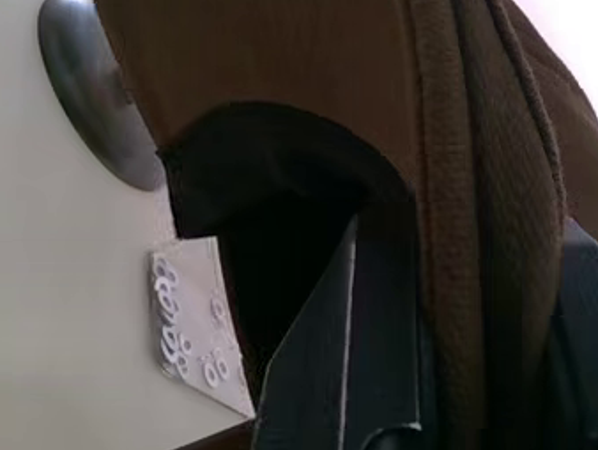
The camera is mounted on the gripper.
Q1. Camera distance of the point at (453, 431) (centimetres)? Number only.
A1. 6.2

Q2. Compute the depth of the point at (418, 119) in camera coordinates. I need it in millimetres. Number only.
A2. 66

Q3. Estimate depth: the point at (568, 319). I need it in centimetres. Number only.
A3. 6.1

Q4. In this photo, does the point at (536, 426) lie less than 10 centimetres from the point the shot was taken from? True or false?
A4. true

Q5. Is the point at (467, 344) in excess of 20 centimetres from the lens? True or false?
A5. false

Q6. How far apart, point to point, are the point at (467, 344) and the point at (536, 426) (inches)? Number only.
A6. 0.4

